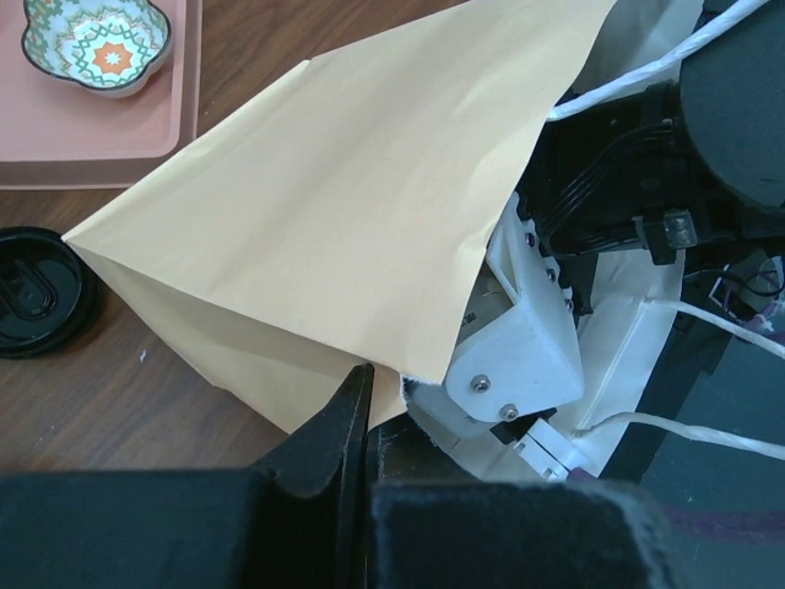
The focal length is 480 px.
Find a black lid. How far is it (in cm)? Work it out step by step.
Pixel: (50, 291)
Endpoints: (50, 231), (50, 350)
Apparent span = 350 − 231 = 119 px
Real span ≈ 8.3 cm
Depth = focal length × real span ÷ apparent span = 480 × 8.3 ÷ 119 = 33.5 cm
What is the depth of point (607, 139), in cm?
16.0
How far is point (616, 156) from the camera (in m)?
0.157
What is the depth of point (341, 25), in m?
0.453
